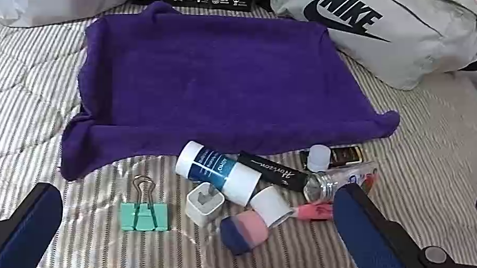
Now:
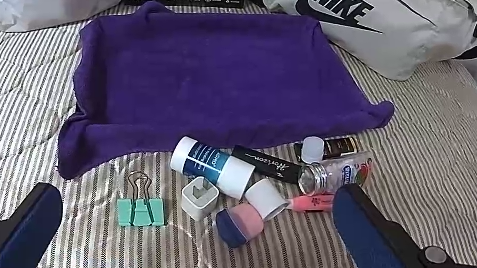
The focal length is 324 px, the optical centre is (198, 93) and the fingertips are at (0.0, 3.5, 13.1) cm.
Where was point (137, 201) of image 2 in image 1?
[141, 206]
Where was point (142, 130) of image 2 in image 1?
[148, 131]
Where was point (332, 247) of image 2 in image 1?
[336, 256]
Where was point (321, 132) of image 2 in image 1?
[327, 139]
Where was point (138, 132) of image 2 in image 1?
[143, 134]
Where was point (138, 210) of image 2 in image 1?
[142, 215]
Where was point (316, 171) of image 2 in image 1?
[322, 179]
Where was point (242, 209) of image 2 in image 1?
[246, 216]
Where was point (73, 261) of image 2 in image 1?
[74, 264]
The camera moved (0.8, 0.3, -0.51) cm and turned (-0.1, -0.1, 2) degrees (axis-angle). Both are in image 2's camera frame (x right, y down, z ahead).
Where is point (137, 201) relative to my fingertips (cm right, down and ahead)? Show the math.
In image 1: (141, 206)
Lens distortion: small
Without the rotation = (141, 206) rotated by (0.1, 0.1, -2) degrees = (146, 207)
Shift in x = 146 - 137 = 9 px, too small to triangulate
Depth ≈ 27.7 cm
Right of the camera ≈ -5.5 cm
Down from the camera ≈ 9.8 cm
Offset = (right, down, depth) - fingertips = (-5.5, 9.8, 27.7) - (0.0, 3.5, 13.1) = (-5.5, 6.3, 14.6) cm
Between the fingers? no
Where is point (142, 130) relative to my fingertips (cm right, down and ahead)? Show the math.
In image 1: (148, 131)
Lens distortion: small
Without the rotation = (148, 131) rotated by (0.1, 0.1, -2) degrees = (150, 132)
Shift in x = 150 - 142 = 8 px, too small to triangulate
Depth ≈ 30.7 cm
Right of the camera = (x - centre x) × depth / focal length = (142 - 198) × 30.7 / 324 = -5.3 cm
Down from the camera = (y - centre y) × depth / focal length = (130 - 93) × 30.7 / 324 = 3.5 cm
Offset = (right, down, depth) - fingertips = (-5.3, 3.5, 30.7) - (0.0, 3.5, 13.1) = (-5.3, 0.0, 17.6) cm
Between the fingers? no
